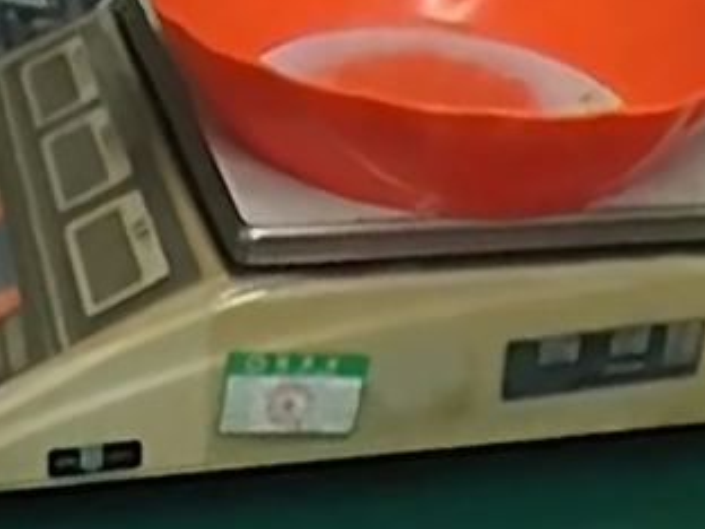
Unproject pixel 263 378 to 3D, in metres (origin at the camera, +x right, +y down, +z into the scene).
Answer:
(-0.029, 0.037, 0.499)

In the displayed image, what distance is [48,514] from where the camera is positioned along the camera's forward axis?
1.650 ft

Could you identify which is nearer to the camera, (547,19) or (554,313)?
(554,313)

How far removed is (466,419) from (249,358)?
0.286ft

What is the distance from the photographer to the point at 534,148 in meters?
0.49

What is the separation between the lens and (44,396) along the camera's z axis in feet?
1.58

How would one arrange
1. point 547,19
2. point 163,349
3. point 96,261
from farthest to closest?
point 547,19 → point 96,261 → point 163,349

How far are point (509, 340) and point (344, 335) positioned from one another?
0.06 meters

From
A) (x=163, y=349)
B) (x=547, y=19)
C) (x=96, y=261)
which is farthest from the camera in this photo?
(x=547, y=19)

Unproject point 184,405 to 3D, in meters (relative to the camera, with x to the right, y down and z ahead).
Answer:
(-0.054, 0.045, 0.496)

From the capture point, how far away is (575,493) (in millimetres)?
560

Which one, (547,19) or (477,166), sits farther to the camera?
(547,19)

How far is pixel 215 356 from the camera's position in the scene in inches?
19.35

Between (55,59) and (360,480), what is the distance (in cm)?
25.5

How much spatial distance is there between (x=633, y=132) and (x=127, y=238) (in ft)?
0.59

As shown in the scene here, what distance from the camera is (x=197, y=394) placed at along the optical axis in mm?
496

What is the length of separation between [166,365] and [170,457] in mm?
36

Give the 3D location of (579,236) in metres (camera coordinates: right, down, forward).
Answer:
(0.077, -0.010, 0.519)

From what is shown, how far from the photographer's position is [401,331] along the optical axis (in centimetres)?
51.1

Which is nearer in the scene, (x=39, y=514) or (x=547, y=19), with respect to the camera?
(x=39, y=514)

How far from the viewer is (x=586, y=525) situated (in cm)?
55.9

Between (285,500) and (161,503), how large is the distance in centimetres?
4.2

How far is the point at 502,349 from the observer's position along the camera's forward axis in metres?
0.53
